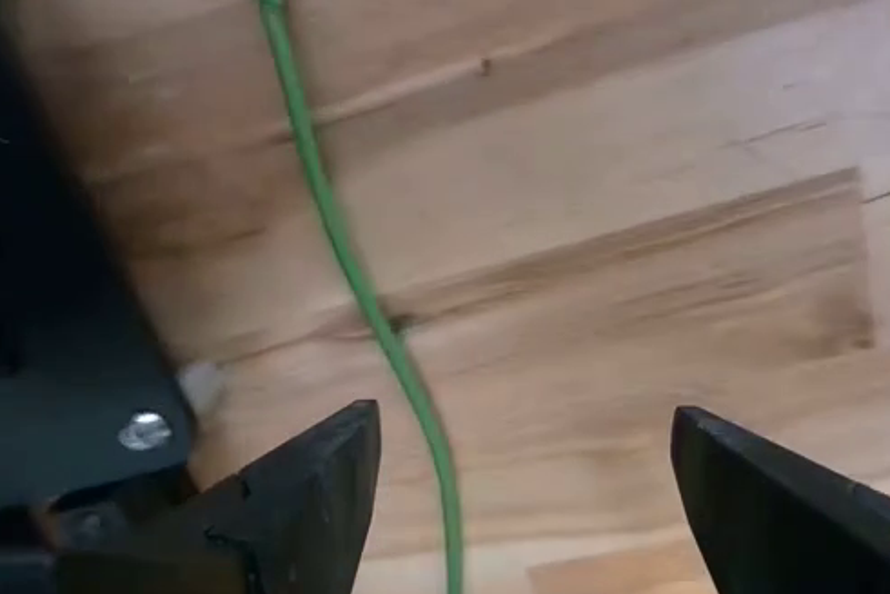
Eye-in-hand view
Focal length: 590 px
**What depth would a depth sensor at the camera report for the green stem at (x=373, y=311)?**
14.1 cm

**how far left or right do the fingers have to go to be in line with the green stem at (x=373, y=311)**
Left by 3.6 cm

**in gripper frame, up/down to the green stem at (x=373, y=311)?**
Up by 1.2 cm

